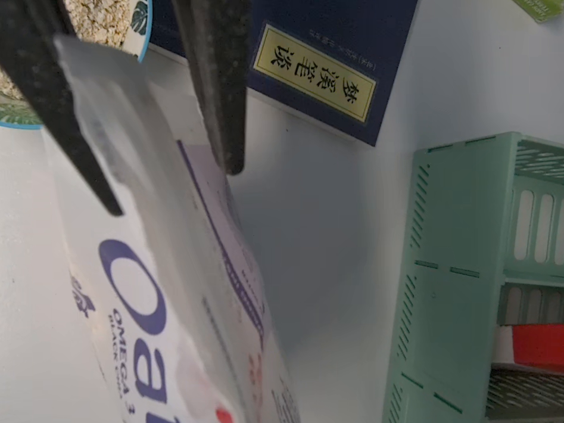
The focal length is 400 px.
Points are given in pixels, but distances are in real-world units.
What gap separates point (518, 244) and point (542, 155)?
0.374ft

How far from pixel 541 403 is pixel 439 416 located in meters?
0.08

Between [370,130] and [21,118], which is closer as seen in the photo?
[21,118]

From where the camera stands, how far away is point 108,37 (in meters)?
0.22

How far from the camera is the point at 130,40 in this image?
0.729 ft

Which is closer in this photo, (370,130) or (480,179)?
(480,179)

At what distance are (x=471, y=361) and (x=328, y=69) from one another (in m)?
0.21

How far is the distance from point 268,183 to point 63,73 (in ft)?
0.77

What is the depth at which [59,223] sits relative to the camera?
247 millimetres

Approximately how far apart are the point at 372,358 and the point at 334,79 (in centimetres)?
20.9

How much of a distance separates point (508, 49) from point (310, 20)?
19.6cm

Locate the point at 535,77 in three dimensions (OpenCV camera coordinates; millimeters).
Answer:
(229, -114, 390)

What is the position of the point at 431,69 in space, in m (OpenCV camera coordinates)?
(0.122, -0.110, 0.348)

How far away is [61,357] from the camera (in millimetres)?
249

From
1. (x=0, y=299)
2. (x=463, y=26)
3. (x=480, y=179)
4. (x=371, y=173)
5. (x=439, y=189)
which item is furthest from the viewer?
(x=463, y=26)

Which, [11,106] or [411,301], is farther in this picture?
[411,301]

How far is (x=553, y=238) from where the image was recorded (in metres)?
0.40

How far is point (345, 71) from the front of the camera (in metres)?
0.31

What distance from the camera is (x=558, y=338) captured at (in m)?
0.22

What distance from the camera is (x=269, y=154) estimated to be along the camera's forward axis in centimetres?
29.8

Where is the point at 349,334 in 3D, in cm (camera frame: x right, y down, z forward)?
(5.2, 9.2, 32.6)

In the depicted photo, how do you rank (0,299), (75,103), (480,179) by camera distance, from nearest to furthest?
(75,103), (0,299), (480,179)

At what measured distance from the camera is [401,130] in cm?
33.8
